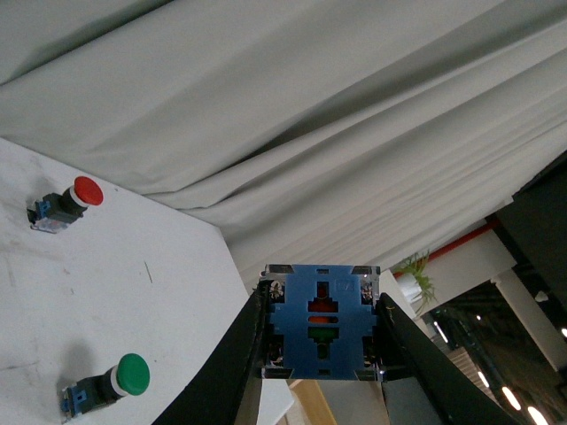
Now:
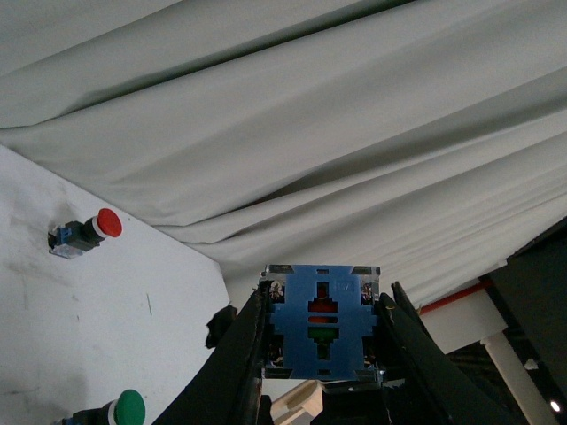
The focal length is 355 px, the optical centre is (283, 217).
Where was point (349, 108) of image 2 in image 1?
[330, 40]
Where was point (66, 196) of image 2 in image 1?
[43, 169]
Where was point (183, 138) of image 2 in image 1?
[155, 92]
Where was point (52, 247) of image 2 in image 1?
[33, 222]
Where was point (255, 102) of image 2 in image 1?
[226, 42]
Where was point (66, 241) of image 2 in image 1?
[46, 214]
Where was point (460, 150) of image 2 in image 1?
[456, 78]
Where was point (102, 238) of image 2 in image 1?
[84, 208]
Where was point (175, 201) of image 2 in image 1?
[161, 165]
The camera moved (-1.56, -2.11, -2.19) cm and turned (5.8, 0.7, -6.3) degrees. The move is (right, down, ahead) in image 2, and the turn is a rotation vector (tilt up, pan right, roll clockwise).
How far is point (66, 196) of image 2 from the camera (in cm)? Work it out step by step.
Match in image 1: (43, 169)
Lens distortion: small
Corrected for the turn = (43, 169) rotated by (-5.8, -0.7, 6.3) degrees = (44, 179)
Parallax in x = 44 - 66 = -22 px
Pixels from centre = 44 - 283 = -239 px
Depth = (focal length * move right - pixels from centre * move ahead) / parallax = (355 * (-1.56) - (-239) * (-2.19)) / (-22) = (-553.8 - 523.41) / (-22) = -1077.21 / (-22) = 49.0 cm
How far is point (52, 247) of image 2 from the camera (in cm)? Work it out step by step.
Match in image 1: (33, 222)
Lens distortion: small
Corrected for the turn = (33, 222) rotated by (-5.8, -0.7, 6.3) degrees = (25, 230)
Parallax in x = 25 - 52 = -27 px
Pixels from centre = 25 - 283 = -258 px
Depth = (focal length * move right - pixels from centre * move ahead) / parallax = (355 * (-1.56) - (-258) * (-2.19)) / (-27) = (-553.8 - 565.02) / (-27) = -1118.82 / (-27) = 41.4 cm
